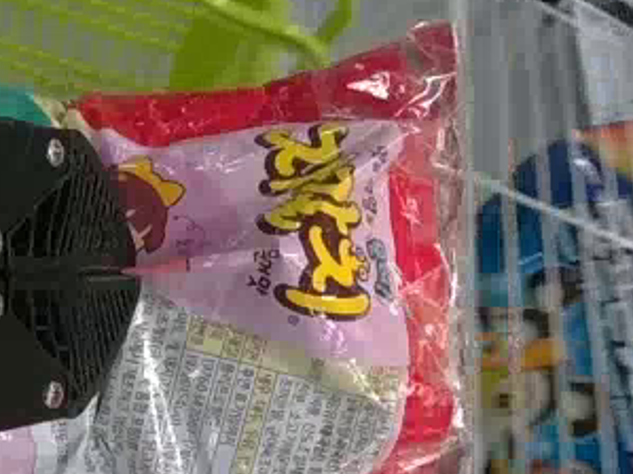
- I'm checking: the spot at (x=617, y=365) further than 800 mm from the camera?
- no
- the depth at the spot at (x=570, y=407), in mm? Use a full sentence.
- The spot at (x=570, y=407) appears at a camera distance of 466 mm.
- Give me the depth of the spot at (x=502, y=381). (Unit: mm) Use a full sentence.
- Measured from the camera, the spot at (x=502, y=381) is 503 mm away.
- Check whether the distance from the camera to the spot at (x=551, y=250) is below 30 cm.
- no
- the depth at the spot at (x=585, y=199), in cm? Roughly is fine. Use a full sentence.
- The spot at (x=585, y=199) is at a depth of 50 cm.
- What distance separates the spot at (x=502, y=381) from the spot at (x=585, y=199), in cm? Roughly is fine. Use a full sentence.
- distance from the spot at (x=502, y=381) to the spot at (x=585, y=199) is roughly 12 cm
